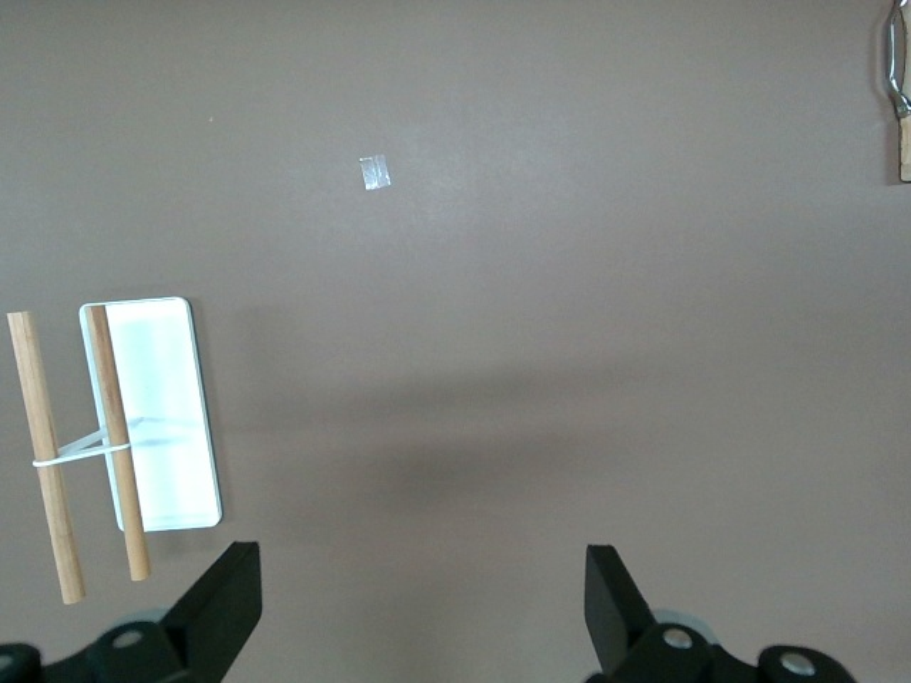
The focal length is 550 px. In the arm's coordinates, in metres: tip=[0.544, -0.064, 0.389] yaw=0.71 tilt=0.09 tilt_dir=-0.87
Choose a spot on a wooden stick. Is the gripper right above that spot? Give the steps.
Wooden stick: at (30, 363)
Spot straight below the gripper: (450, 340)
Gap right in the image ~ -0.316 m
Gap up in the image ~ 0.012 m (measured parallel to the ground, though from here the point appears below the landing spot)
Image right, in the arm's axes = (cos(yaw), sin(yaw)) = (cos(0.71), sin(0.71)) = (0.758, 0.652)
Image up, in the arm's axes = (-sin(yaw), cos(yaw)) = (-0.652, 0.758)
Move = gap right * image right + gap up * image up = -0.316 * (0.758, 0.652) + 0.012 * (-0.652, 0.758) = (-0.247, -0.197) m
Target = tip + move = (0.544, -0.064) + (-0.247, -0.197) = (0.297, -0.261) m
Length of the move = sqrt((-0.247)**2 + (-0.197)**2) = 0.316 m
Lined up (within 0.02 m)? 0.316 >= 0.02, so no
